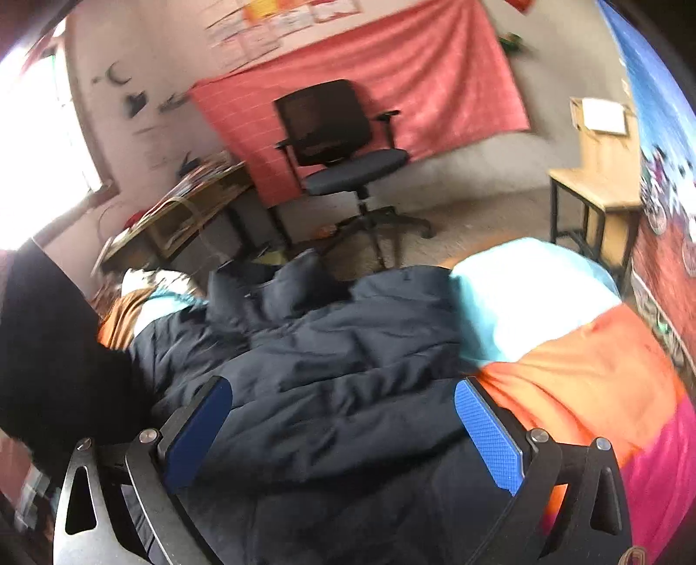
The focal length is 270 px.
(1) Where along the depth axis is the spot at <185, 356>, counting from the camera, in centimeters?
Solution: 35.0 centimeters
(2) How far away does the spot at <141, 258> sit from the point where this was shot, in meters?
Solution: 0.697 meters
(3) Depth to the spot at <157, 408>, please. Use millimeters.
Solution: 303 millimeters
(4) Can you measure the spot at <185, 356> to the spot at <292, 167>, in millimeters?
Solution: 1090 millimeters
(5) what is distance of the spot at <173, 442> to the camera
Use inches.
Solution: 2.5 inches
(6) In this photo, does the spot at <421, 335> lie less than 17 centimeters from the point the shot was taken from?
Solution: no
